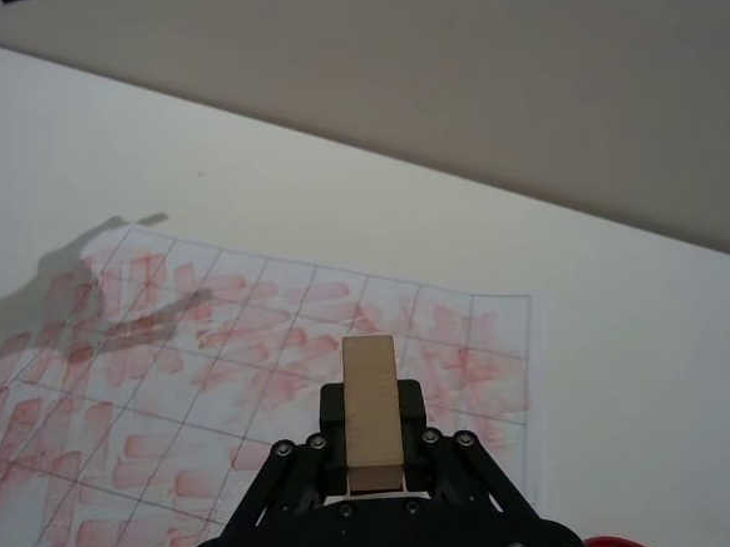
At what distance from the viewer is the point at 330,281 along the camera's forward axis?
0.298m

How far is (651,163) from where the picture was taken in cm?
29.4

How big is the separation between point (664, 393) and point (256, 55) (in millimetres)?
352

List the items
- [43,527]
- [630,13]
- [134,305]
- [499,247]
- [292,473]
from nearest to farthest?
[292,473], [43,527], [630,13], [134,305], [499,247]

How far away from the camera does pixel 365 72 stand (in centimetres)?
34.5

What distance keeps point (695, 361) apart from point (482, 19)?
22.1 cm

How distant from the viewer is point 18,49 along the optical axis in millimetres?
509

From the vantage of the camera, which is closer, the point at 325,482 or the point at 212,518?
the point at 325,482

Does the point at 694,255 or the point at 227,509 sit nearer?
the point at 227,509

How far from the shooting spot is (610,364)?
25.8 cm

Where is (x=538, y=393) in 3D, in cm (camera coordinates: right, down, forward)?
(8.7, 6.0, 25.0)

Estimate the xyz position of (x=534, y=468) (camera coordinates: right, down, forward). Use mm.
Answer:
(78, 90, 227)

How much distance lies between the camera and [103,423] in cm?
24.0

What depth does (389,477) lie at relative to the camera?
0.489 ft

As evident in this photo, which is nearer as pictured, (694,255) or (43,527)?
(43,527)

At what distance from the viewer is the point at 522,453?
232mm

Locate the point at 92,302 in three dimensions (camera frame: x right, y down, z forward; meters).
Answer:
(-0.161, 0.017, 0.287)

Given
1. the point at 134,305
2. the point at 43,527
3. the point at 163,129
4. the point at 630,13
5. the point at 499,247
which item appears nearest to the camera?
the point at 43,527

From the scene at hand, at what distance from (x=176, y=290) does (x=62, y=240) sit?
0.094 meters

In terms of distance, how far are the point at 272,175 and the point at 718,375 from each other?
29.7 cm

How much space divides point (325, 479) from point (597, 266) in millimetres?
225

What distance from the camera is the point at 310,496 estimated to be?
13.3 centimetres

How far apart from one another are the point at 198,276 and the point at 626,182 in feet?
0.894
